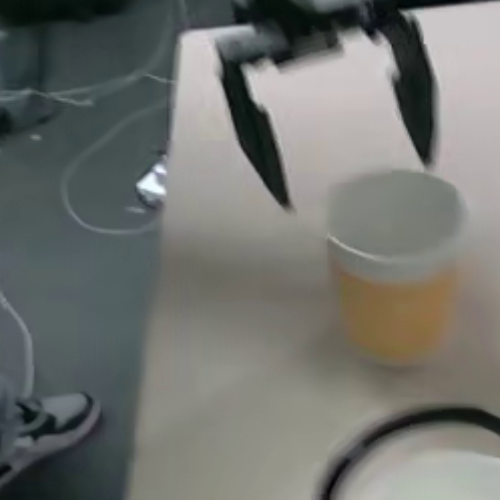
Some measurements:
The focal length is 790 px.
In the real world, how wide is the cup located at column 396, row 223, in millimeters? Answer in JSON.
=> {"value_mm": 57}
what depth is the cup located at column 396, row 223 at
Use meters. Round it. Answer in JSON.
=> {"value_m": 0.40}
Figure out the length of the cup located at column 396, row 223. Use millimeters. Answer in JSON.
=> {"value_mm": 99}
